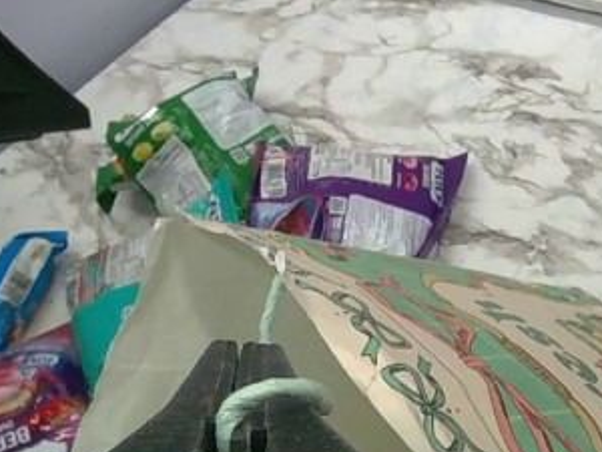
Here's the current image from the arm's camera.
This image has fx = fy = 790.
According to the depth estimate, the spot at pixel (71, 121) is 0.439 m from the camera.
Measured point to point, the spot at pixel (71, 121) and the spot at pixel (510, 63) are 0.391 m apart.
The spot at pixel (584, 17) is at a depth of 0.696 m.
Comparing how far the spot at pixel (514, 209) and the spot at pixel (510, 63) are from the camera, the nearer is the spot at pixel (514, 209).
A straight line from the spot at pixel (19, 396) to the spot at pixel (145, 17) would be 0.511 m long.
